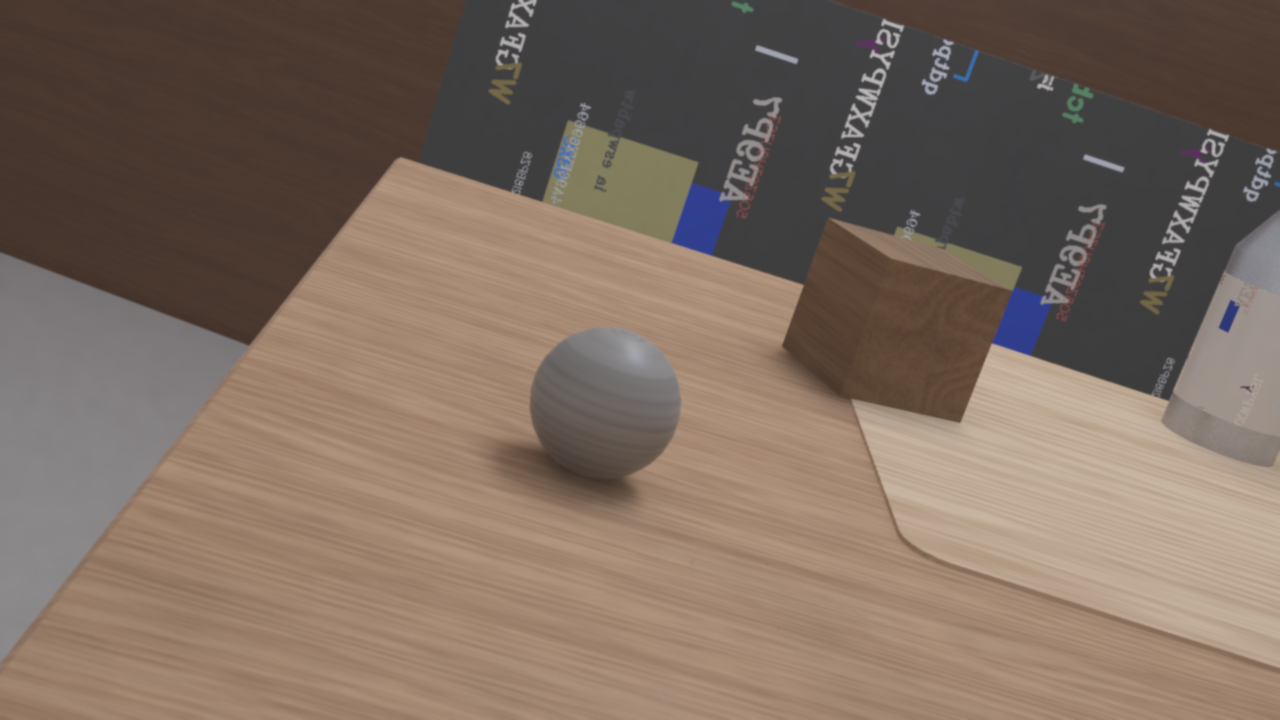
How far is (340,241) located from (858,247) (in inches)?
7.47

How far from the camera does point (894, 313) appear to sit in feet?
1.963

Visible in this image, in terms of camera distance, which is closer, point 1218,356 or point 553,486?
point 553,486

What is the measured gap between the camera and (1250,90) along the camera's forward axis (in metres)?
2.918

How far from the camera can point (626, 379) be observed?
415mm

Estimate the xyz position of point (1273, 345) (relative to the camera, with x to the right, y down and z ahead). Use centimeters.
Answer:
(27.5, -0.6, 71.5)

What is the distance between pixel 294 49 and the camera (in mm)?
3206

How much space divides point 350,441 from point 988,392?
0.364 meters

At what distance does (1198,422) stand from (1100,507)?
0.185 metres

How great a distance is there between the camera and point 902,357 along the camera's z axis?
606mm

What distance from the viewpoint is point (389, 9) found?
3.158m

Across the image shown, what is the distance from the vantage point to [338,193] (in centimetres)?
325.0

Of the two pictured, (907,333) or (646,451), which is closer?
(646,451)

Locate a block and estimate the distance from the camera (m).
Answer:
(895, 321), 0.600 m

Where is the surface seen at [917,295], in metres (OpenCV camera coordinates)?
(0.101, -0.023, 0.599)

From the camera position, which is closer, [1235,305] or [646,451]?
[646,451]

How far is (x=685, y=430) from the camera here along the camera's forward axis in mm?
505

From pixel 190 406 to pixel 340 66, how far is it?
2.423 feet
